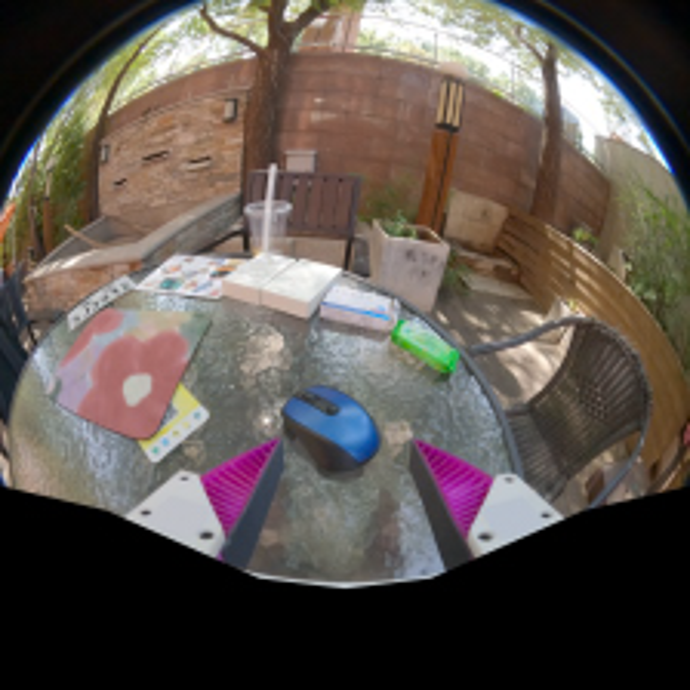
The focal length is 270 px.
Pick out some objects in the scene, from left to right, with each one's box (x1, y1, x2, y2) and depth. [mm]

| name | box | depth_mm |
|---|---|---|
| sticker sheet | [139, 256, 246, 299] | 429 |
| sticker sheet | [139, 385, 209, 462] | 227 |
| white box | [222, 253, 296, 305] | 378 |
| clear plastic cup | [243, 200, 293, 256] | 414 |
| brown wooden bench | [243, 169, 360, 268] | 1005 |
| white box | [259, 259, 342, 317] | 376 |
| blue computer mouse | [280, 385, 379, 474] | 211 |
| white box | [286, 151, 317, 172] | 2413 |
| white box | [320, 286, 400, 333] | 367 |
| white planter | [370, 219, 450, 311] | 1583 |
| green plastic bottle | [391, 320, 459, 373] | 331 |
| wooden lamp post | [416, 65, 465, 234] | 1472 |

